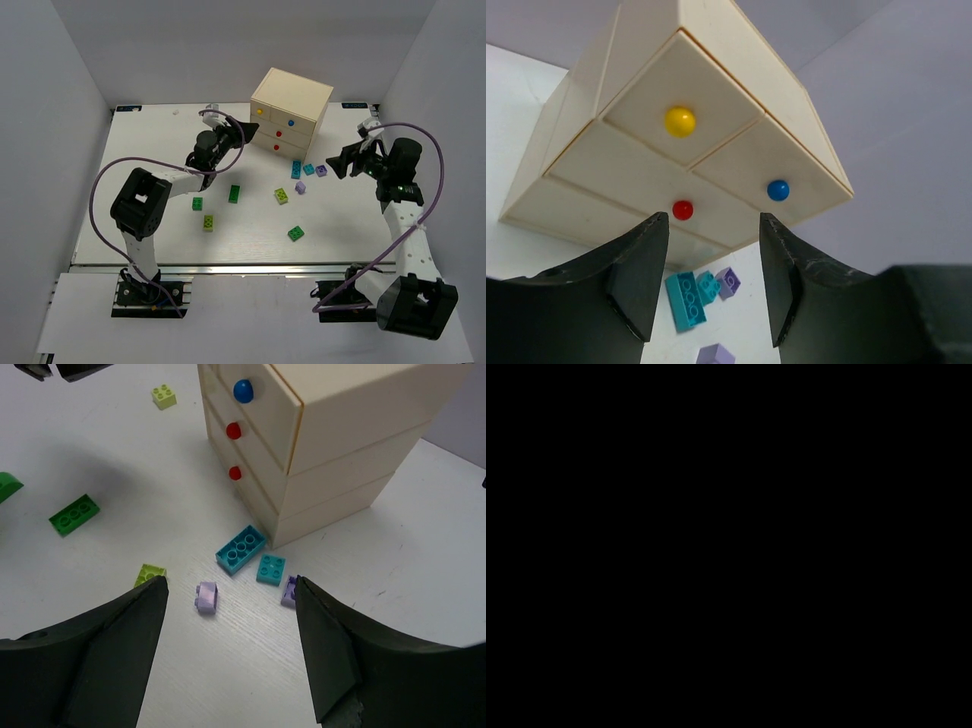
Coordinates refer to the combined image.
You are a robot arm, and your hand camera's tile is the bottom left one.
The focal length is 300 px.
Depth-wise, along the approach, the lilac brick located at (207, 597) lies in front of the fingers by 99 mm.
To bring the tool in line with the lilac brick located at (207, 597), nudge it left.
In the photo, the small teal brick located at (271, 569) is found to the right of the gripper.
